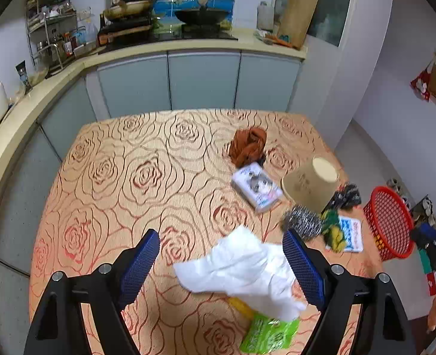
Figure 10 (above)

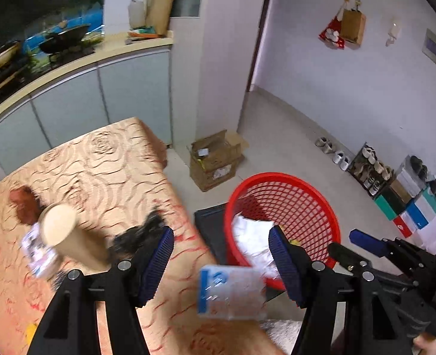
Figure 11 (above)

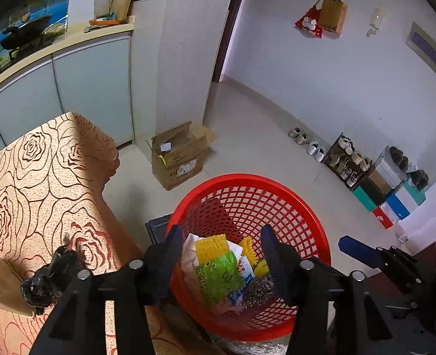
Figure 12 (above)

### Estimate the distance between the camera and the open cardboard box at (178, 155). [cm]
approximately 85.5cm

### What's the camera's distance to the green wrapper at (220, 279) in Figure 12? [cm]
approximately 19.4cm

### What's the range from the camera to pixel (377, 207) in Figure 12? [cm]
approximately 117.0cm

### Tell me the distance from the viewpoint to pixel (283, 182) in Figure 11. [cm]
approximately 33.3cm

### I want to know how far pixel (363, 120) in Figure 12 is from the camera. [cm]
approximately 117.5cm

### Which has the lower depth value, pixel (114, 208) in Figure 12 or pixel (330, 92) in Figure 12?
pixel (114, 208) in Figure 12

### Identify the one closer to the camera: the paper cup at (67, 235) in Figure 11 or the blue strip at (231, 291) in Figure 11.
the paper cup

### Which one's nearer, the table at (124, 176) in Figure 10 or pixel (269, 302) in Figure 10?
pixel (269, 302) in Figure 10

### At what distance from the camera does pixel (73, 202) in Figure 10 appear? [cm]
approximately 26.4cm

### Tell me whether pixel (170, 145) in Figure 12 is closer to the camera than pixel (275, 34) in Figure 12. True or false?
true

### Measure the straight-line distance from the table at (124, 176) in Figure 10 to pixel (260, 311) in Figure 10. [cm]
approximately 30.2cm

